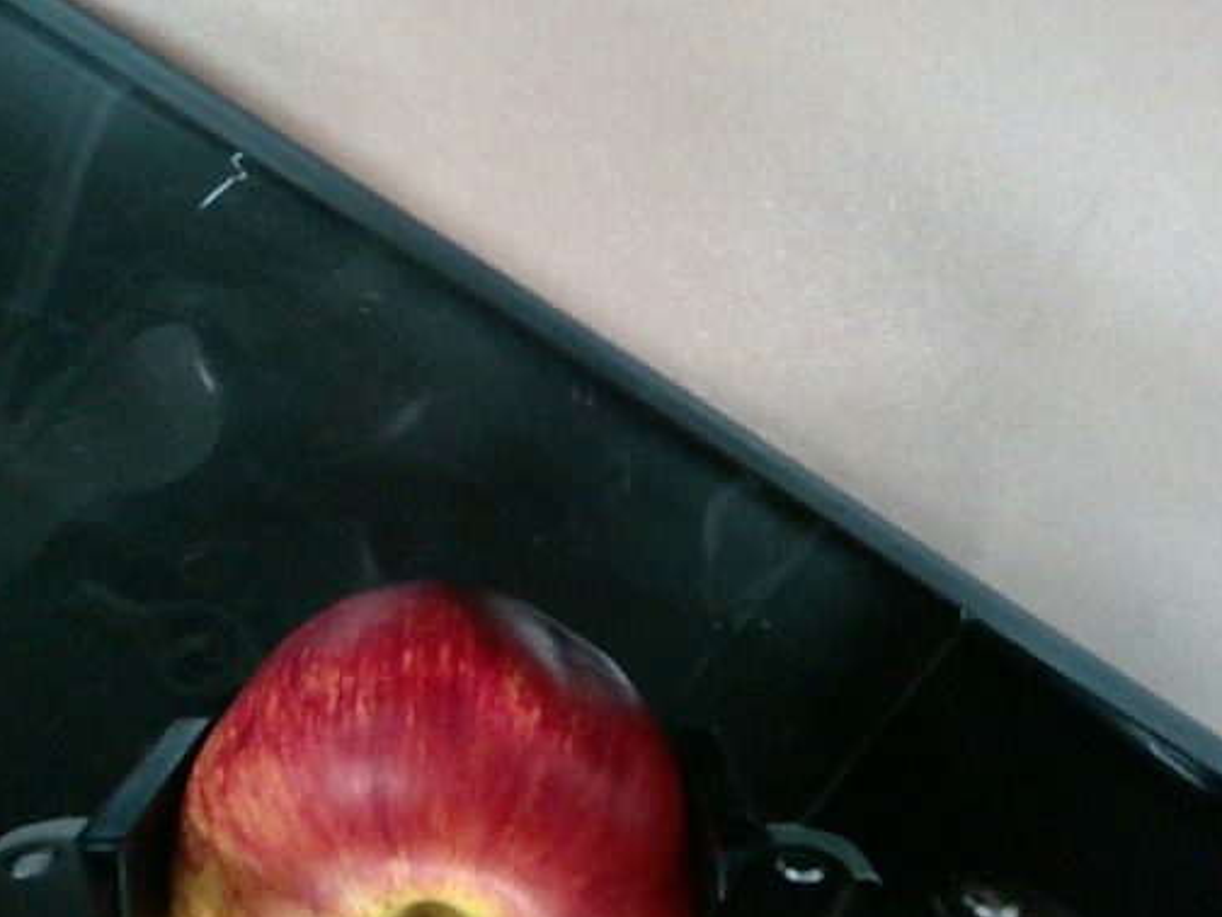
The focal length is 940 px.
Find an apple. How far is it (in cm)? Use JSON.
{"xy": [437, 818], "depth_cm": 11.2}
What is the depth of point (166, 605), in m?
0.219
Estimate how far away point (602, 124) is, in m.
0.194
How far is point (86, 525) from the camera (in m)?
0.214
